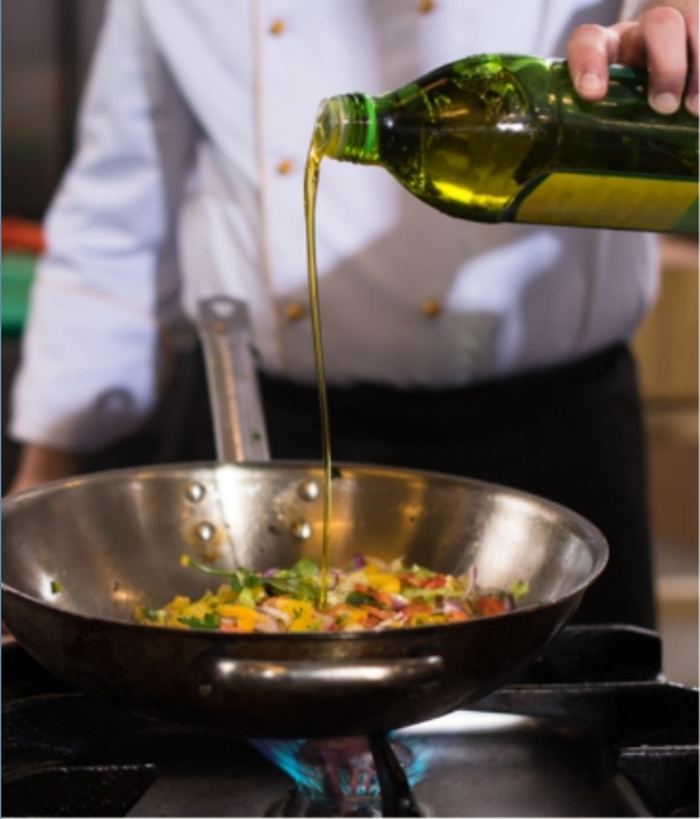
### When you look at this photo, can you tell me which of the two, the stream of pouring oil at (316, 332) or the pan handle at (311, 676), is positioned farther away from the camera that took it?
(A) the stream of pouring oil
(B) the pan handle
A

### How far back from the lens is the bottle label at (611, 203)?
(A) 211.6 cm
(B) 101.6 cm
B

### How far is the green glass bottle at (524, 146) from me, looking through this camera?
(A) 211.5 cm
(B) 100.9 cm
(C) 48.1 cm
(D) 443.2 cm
B

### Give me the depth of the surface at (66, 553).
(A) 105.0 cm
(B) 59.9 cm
A

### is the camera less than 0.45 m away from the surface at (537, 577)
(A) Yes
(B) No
B

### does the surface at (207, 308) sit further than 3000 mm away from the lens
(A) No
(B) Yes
A

